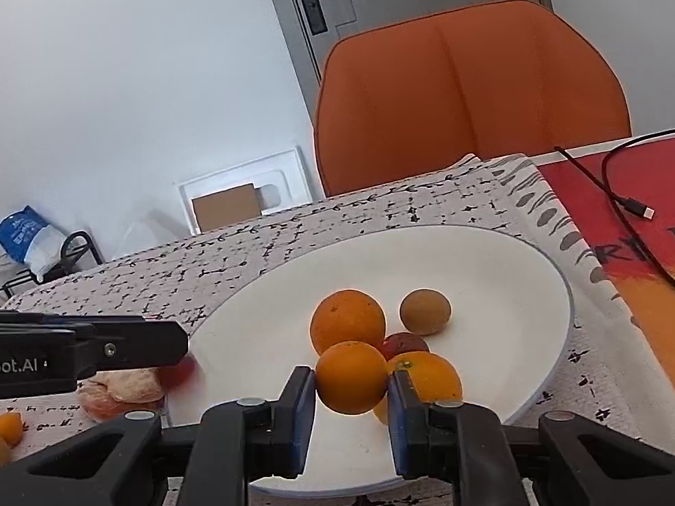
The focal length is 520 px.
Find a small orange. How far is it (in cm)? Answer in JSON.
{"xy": [349, 369], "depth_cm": 13.1}
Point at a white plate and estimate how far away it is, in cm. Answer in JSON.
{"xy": [506, 335], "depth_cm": 24.8}
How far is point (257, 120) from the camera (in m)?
1.701
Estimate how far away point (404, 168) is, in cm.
74.0
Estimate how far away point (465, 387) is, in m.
0.235
